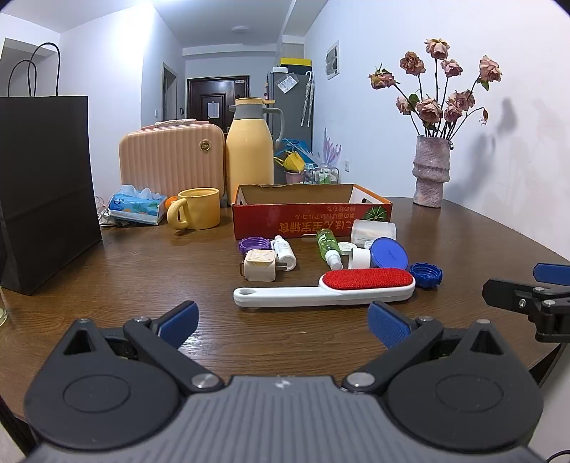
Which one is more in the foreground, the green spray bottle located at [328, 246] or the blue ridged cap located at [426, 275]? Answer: The blue ridged cap.
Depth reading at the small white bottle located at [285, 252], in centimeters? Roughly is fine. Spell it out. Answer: Forty centimetres.
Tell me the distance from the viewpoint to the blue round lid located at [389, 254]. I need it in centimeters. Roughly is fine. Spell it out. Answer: Thirty-eight centimetres.
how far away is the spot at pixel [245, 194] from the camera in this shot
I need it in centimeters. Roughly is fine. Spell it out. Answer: Seventy centimetres.
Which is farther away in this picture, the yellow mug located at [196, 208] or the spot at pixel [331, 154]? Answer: The spot at pixel [331, 154].
